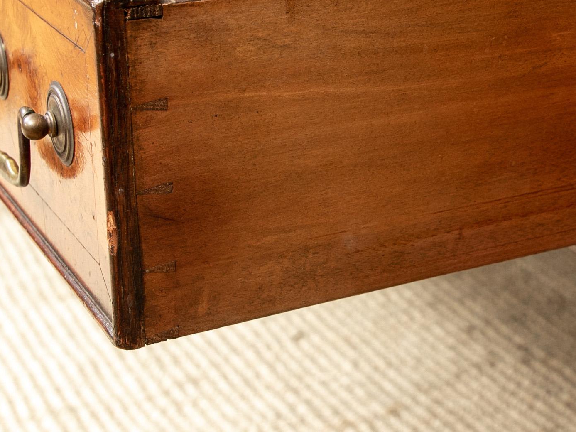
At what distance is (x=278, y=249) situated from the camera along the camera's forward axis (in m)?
0.46

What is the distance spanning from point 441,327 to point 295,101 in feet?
1.79

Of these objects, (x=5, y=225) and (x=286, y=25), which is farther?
(x=5, y=225)

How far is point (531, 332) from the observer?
3.06ft

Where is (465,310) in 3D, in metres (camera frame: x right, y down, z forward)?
(0.15, 0.08, 0.97)

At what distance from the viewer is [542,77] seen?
0.48 metres

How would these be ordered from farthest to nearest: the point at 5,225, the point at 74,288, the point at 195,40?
the point at 5,225 → the point at 74,288 → the point at 195,40

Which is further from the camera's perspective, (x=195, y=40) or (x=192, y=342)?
(x=192, y=342)

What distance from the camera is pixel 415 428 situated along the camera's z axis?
81 cm

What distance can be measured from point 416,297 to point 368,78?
58cm

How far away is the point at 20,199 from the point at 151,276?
0.49 feet

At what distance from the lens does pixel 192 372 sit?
899mm

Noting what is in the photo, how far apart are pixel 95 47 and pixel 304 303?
14 cm

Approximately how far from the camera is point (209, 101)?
42 cm

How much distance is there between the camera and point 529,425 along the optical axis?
31.7 inches

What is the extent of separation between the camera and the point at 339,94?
0.44 meters

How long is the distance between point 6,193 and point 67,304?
1.48 ft

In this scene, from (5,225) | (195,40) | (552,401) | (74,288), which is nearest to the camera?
(195,40)

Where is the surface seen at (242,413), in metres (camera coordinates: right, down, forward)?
(-0.03, 0.14, 0.84)

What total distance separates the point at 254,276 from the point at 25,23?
0.15m

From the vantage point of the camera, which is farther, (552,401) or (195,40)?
(552,401)

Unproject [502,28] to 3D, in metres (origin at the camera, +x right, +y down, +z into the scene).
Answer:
(0.09, -0.08, 0.46)

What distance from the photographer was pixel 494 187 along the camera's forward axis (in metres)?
0.49
